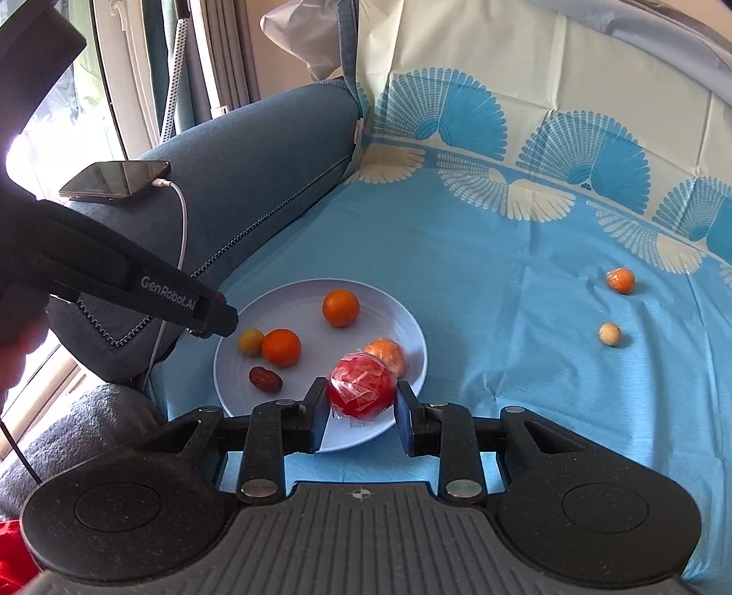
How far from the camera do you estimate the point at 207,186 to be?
371 mm

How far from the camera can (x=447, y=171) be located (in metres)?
0.626

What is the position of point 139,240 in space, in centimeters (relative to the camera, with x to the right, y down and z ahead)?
(-23.1, -6.0, 29.6)

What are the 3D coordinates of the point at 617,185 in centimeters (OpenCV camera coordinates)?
(47.4, -21.5, 50.5)

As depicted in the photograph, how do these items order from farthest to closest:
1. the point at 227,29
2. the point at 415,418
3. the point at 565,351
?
the point at 227,29
the point at 565,351
the point at 415,418

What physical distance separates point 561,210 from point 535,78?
0.249 m

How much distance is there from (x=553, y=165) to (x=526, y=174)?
5.8 centimetres

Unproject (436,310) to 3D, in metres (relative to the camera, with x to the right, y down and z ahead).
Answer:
(0.080, 0.015, 0.387)

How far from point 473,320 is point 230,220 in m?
0.317

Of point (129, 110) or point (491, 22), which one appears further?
point (129, 110)

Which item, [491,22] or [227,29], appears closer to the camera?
[491,22]

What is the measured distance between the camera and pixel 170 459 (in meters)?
0.061

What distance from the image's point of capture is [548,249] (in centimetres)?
45.9

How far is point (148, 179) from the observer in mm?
305

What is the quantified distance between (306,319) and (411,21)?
1.950 feet

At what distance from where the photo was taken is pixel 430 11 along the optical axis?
0.485 meters

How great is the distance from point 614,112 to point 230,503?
2.352ft

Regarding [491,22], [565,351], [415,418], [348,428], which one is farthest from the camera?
[491,22]

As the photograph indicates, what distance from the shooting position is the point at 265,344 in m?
0.321

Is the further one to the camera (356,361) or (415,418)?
(356,361)

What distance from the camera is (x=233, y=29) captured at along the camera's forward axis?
0.746 m

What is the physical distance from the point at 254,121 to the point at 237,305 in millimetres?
295

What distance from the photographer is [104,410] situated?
23.9 cm
